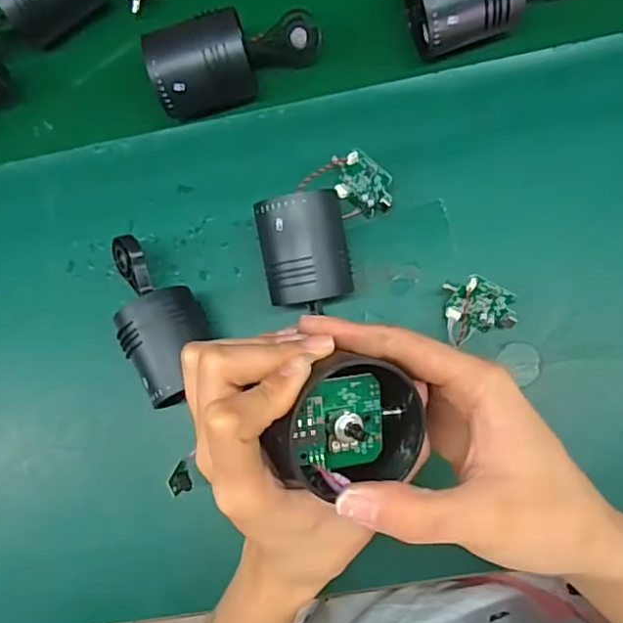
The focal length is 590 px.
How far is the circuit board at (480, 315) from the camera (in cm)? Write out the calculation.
Edge pixels: (443, 315), (516, 315)
Physical size ≈ 4.9 cm
Apparent size = 516 − 443 = 73 px
Depth = focal length × physical size / apparent size = 590 × 4.9 / 73 = 39.6 cm
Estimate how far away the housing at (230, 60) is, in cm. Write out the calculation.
Edge pixels: (150, 83), (318, 28)
Physical size ≈ 12.3 cm
Apparent size = √((318 − 150)² + (83 − 28)²) = 177 px
Depth = focal length × physical size / apparent size = 590 × 12.3 / 177 = 41.0 cm
